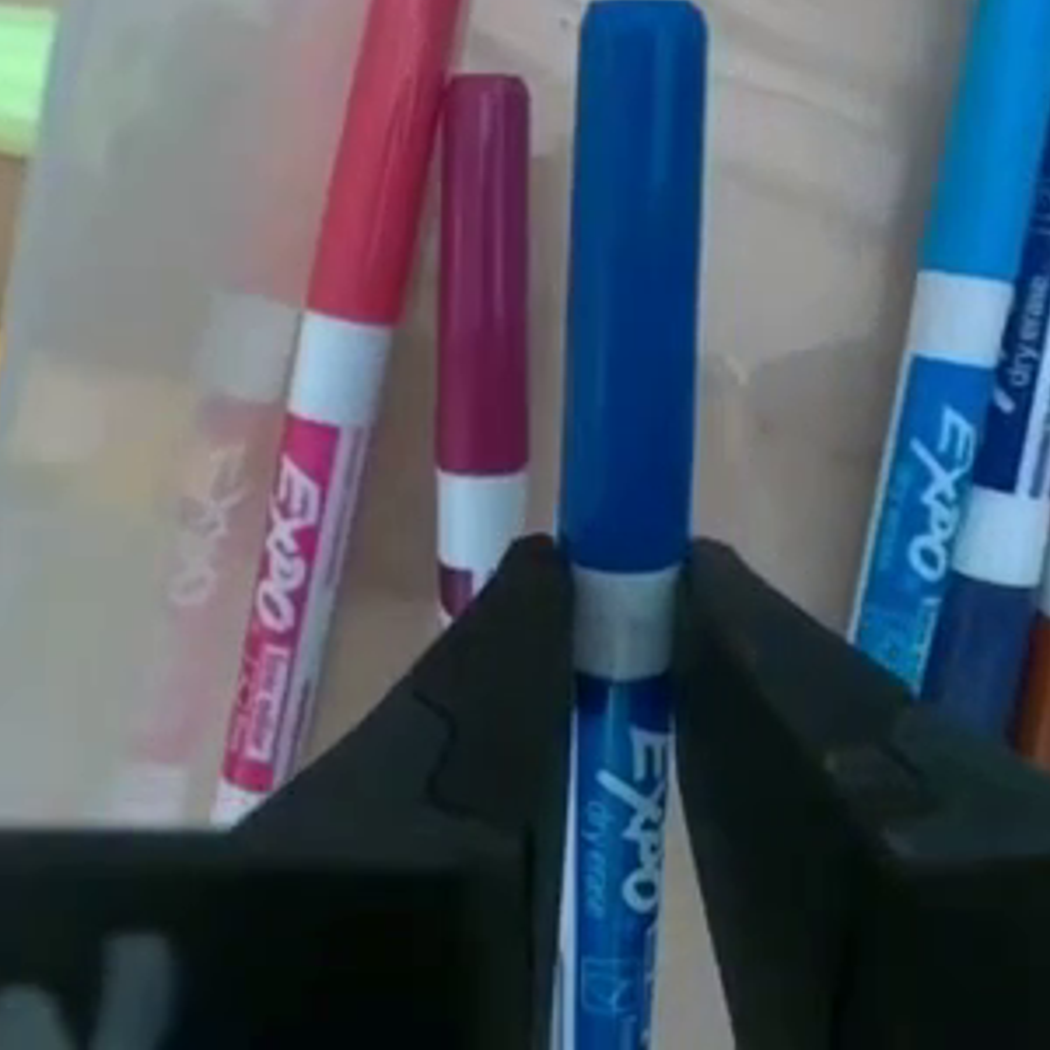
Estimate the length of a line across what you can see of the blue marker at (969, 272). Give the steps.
Physical size ~ 1.0 cm
Edge pixels: (921, 262), (1010, 282)
Size in the image = sqrt((1010 - 921)**2 + (282 - 262)**2) = 91 px
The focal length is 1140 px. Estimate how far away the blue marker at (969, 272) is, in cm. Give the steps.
Depth = focal length * physical size / size in the image = 1140 * 1.0 / 91 = 12.5 cm
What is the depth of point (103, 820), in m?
0.158
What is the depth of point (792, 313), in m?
0.148
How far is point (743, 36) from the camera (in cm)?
14.3
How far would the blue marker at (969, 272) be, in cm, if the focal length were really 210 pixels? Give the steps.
Depth = focal length * physical size / size in the image = 210 * 1.0 / 91 = 2.3 cm
